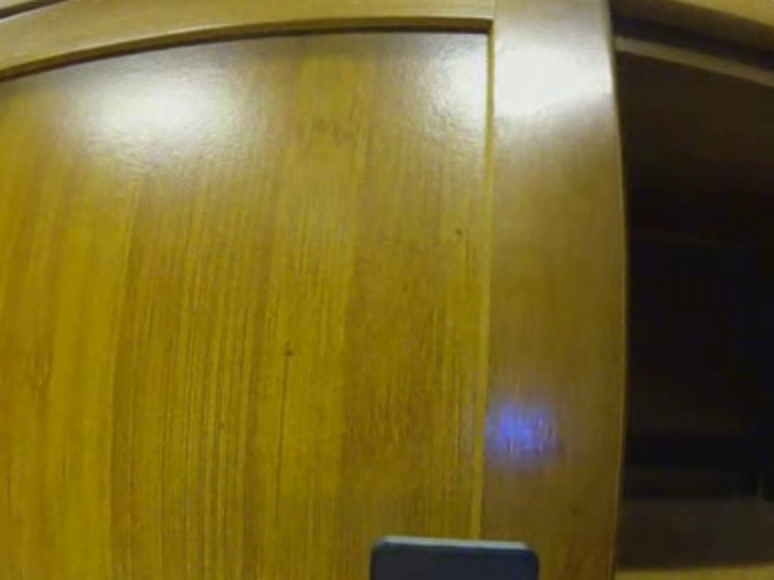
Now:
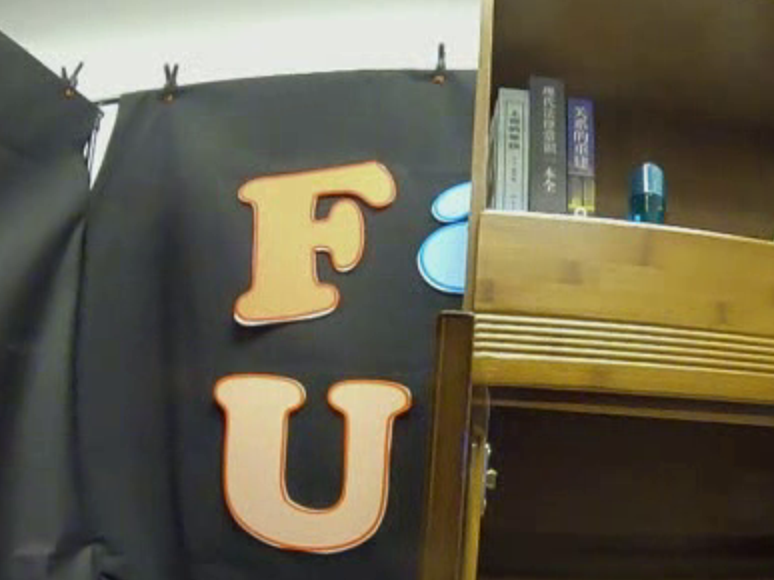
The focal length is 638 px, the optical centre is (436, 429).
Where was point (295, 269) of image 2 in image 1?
hidden
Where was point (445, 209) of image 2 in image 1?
hidden
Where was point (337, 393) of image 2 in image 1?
hidden
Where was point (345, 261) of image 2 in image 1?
hidden
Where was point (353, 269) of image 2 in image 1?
hidden
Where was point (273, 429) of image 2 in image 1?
out of view
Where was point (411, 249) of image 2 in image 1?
hidden
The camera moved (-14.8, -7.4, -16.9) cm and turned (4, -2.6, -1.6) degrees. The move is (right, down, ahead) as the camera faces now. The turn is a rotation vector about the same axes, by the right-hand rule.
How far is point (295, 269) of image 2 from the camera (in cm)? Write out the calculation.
Same point in image 1: hidden, so can't triangulate
Depth by eye ≈ 49.4 cm
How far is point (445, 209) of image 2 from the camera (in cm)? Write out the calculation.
Same point in image 1: hidden, so can't triangulate
Depth by eye ≈ 48.8 cm
